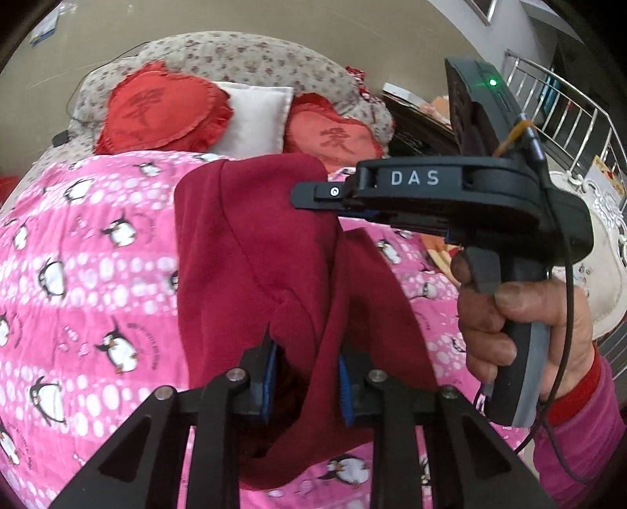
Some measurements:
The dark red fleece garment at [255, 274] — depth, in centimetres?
12.7 centimetres
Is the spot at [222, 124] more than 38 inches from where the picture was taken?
Nope
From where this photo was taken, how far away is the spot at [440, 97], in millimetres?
1083 millimetres
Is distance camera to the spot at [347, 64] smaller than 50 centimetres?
Nope
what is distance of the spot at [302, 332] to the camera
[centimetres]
10.3 centimetres
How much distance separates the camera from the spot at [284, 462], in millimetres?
77 millimetres
